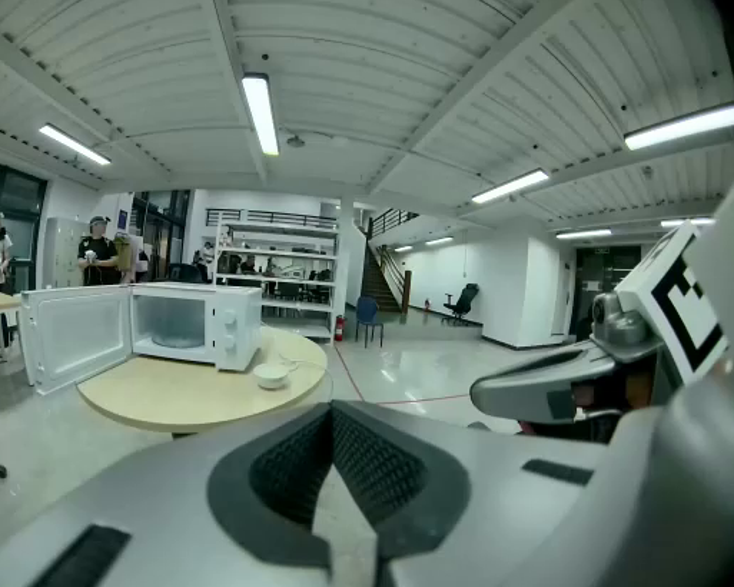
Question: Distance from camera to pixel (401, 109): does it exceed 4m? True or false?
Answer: False

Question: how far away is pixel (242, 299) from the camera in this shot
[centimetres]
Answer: 56.3

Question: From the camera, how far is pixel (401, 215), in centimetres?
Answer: 553.8

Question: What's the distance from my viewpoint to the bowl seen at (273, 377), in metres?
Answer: 0.528

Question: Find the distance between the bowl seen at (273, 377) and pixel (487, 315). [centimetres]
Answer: 542.6

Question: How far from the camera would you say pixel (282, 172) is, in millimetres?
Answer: 3356

